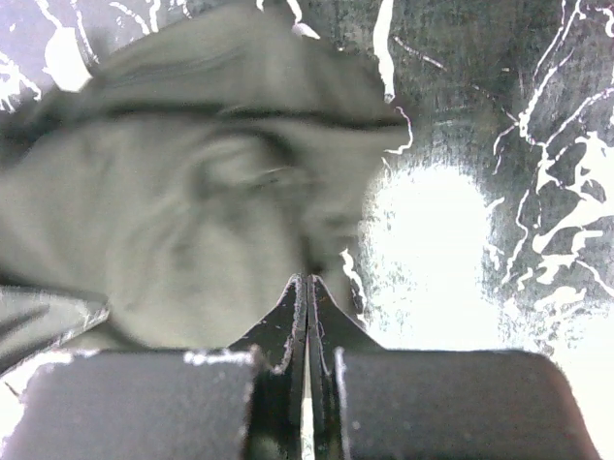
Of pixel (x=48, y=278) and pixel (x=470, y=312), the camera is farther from pixel (x=48, y=278).
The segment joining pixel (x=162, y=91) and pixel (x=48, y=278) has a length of 186 mm.
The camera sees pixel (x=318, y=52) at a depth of 175 mm.
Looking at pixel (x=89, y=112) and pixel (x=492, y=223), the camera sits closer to pixel (x=492, y=223).
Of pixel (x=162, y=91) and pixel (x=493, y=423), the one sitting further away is pixel (x=162, y=91).
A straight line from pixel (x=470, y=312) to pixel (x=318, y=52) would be 162 mm long.
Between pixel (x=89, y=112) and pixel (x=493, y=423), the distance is 268 mm.
